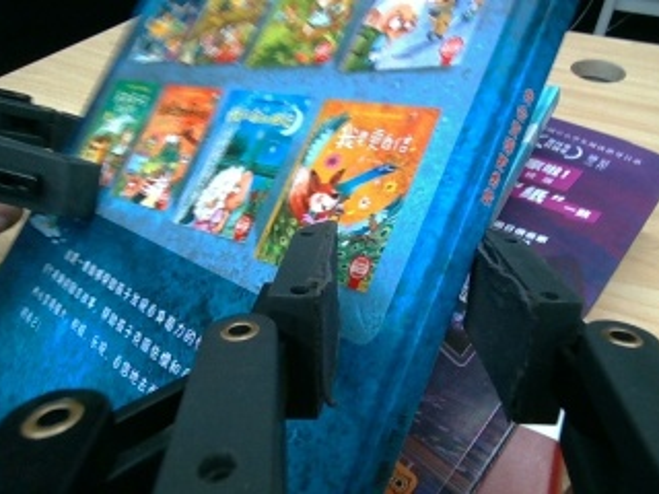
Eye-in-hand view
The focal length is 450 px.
Prompt: I'm trying to figure out how much farther back the surface at column 108, row 33 is than the surface at column 71, row 103. Any idea? No need to be exact. Reply in plain English.
Response: About 0.12 m.

Prompt: Give me the depth of the surface at column 291, row 103. No need to be exact. Reply in plain English.
Response: 0.15 m, roughly.

Prompt: Can you tell how far the surface at column 134, row 182 is from the camera? No need to be exact. Reply in plain English.
Response: 0.18 m.

Prompt: The surface at column 221, row 268 is how far from the camera? No need to be exact. Reply in plain English.
Response: About 0.14 m from the camera.

Prompt: i need the depth for the surface at column 186, row 194
No need to be exact. Reply in plain English.
Response: Roughly 0.17 m from the viewpoint.

Prompt: What is the depth value of the surface at column 66, row 248? No need to be exact. Reply in plain English.
Response: The camera is 0.19 m from the surface at column 66, row 248.

Prompt: Can you estimate how far the surface at column 221, row 268 is from the surface at column 71, row 103? No need to be exact. Reply in plain English.
Response: I'd say 0.40 m.

Prompt: Can you estimate how far the surface at column 186, row 194 is from the surface at column 291, row 103? No need to be exact. Reply in plain English.
Response: 0.05 m

